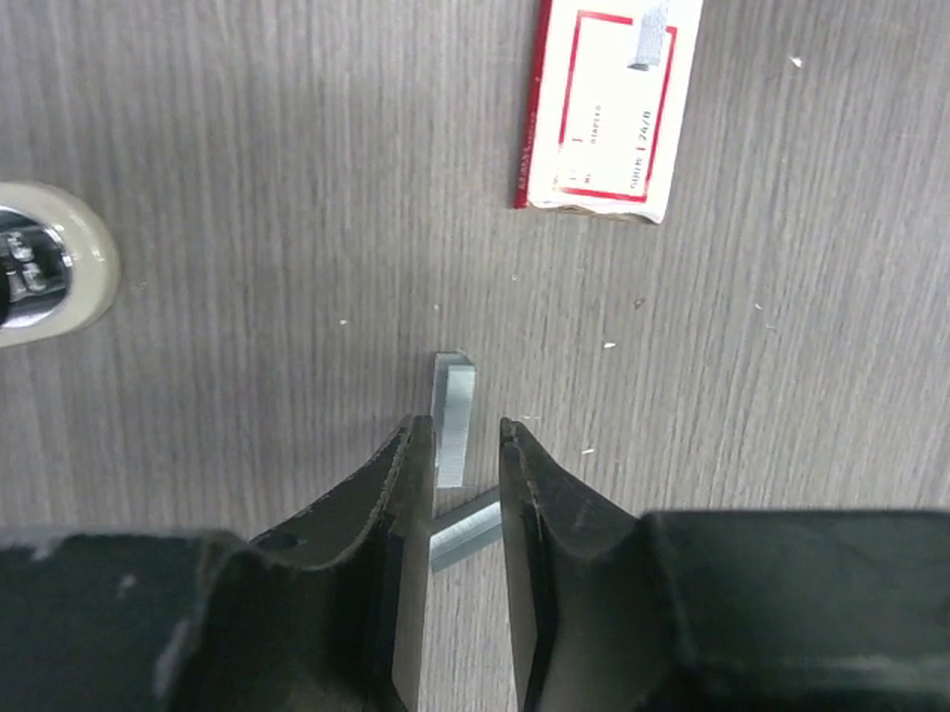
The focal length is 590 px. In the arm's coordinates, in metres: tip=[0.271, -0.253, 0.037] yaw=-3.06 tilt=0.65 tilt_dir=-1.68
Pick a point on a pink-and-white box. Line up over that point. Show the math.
Pink-and-white box: pixel (604, 110)
Going straight down, the gripper lands at: (454, 406)
Error right in the picture ~ 0.038 m
Error up in the picture ~ 0.079 m
Picture right, in the arm's axes = (cos(yaw), sin(yaw)) = (cos(-3.06), sin(-3.06)) = (-0.997, -0.082)
Picture up, in the arm's axes = (-sin(yaw), cos(yaw)) = (0.082, -0.997)
Move = error right * picture right + error up * picture up = 0.038 * (-0.997, -0.082) + 0.079 * (0.082, -0.997) = (-0.031, -0.082) m
New position = tip + move = (0.271, -0.253) + (-0.031, -0.082) = (0.240, -0.335) m
Distance to move = sqrt((-0.031)**2 + (-0.082)**2) = 0.088 m
Lined up already (within 0.02 m)? 0.088 >= 0.02, so no
